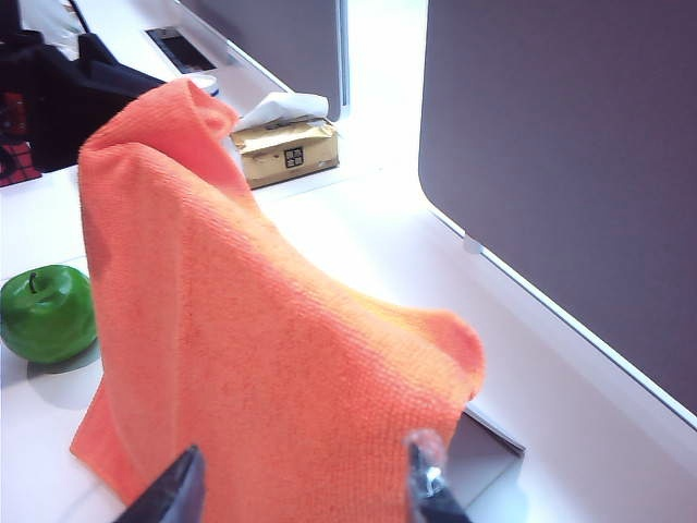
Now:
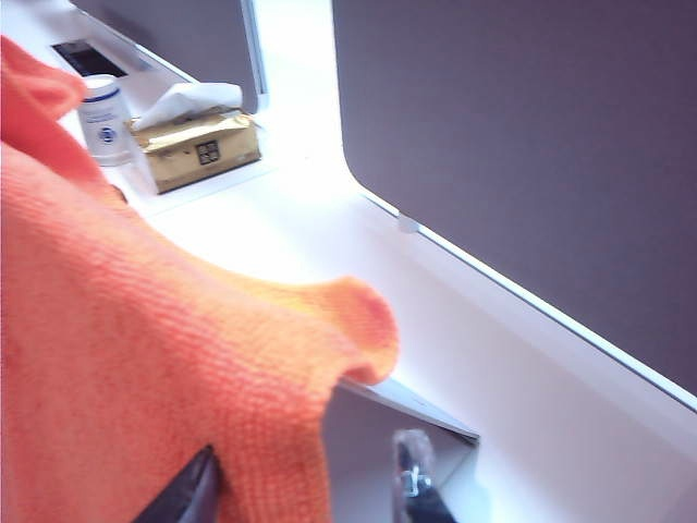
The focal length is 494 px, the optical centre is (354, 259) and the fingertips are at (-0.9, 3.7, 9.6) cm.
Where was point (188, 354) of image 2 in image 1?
[367, 363]
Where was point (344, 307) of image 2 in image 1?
[441, 334]
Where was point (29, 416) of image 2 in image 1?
[197, 381]
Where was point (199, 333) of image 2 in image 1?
[377, 352]
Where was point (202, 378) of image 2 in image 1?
[376, 380]
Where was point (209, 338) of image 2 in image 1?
[383, 356]
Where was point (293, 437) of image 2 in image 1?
[437, 428]
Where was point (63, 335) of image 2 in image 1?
[250, 330]
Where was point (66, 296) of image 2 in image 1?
[261, 306]
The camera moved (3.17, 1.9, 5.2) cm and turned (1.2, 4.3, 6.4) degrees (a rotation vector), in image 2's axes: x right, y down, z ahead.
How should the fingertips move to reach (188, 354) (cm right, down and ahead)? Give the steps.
In image 1: (367, 363)
Lens distortion: small
With the camera's turn undone = (367, 363) rotated by (-1.2, -4.3, -6.4) degrees = (342, 374)
Shift in x = 342 − 188 = 154 px
Pixels from centre = 342 − 354 = -12 px
Depth = (focal length × move right − pixels from centre × move ahead) / shift = (494 × 3.17 − (-12) × 5.2) / 154 = (1565.98 − (-62.4)) / 154 = 1628.38 / 154 = 10.6 cm
Right of the camera = (x − centre x) × depth / focal length = (188 − 354) × 10.6 / 494 = -3.6 cm
Down from the camera = (y − centre y) × depth / focal length = (354 − 259) × 10.6 / 494 = 2.0 cm
Offset = (right, down, depth) − fingertips = (-3.6, 2.0, 10.6) − (-0.9, 3.7, 9.6) = (-2.7, -1.7, 1.0) cm
Between the fingers? no
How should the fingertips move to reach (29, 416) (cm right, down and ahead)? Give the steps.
In image 1: (197, 381)
Lens distortion: small
With the camera's turn undone = (197, 381) rotated by (-1.2, -4.3, -6.4) degrees = (170, 415)
Shift in x = 170 − 29 = 141 px
Pixels from centre = 170 − 354 = -184 px
Depth = (focal length × move right − pixels from centre × move ahead) / shift = (494 × 3.17 − (-184) × 5.2) / 141 = (1565.98 − (-956.8)) / 141 = 2522.78 / 141 = 17.9 cm
Right of the camera = (x − centre x) × depth / focal length = (29 − 354) × 17.9 / 494 = -11.8 cm
Down from the camera = (y − centre y) × depth / focal length = (416 − 259) × 17.9 / 494 = 5.7 cm
Offset = (right, down, depth) − fingertips = (-11.8, 5.7, 17.9) − (-0.9, 3.7, 9.6) = (-10.9, 2.0, 8.3) cm
Between the fingers? no
